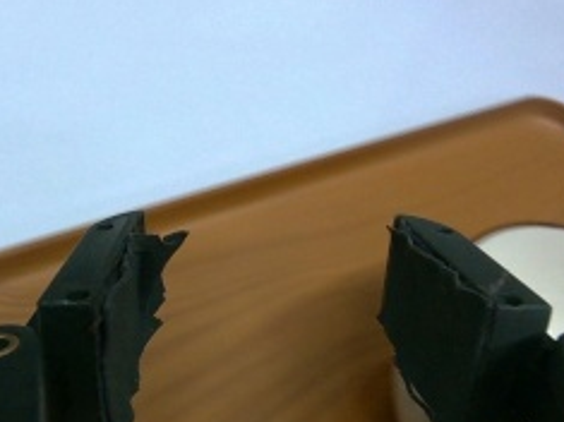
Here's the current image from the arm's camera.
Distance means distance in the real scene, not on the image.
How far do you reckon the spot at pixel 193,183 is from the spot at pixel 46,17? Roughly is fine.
Around 13 cm.

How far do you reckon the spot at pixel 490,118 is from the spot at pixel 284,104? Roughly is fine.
Around 12 cm.

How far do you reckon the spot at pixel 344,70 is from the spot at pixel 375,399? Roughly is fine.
Around 19 cm.

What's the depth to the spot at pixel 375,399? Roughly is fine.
Around 20 cm.

